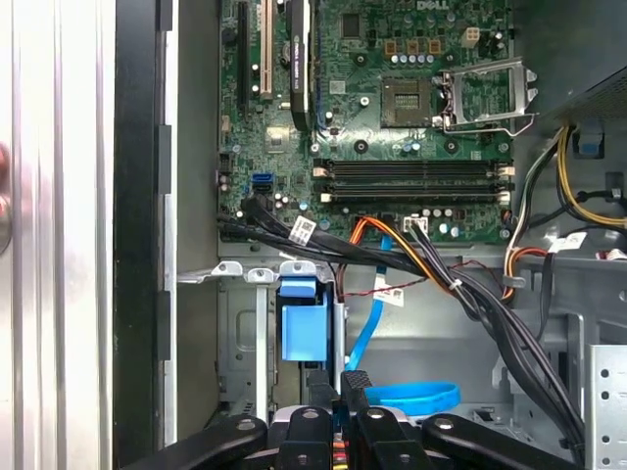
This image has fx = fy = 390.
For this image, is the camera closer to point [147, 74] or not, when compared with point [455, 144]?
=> yes
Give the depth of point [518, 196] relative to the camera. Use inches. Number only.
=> 12.9
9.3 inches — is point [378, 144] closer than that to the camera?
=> no
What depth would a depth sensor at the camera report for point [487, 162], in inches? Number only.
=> 12.5
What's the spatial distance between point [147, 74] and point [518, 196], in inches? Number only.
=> 11.6
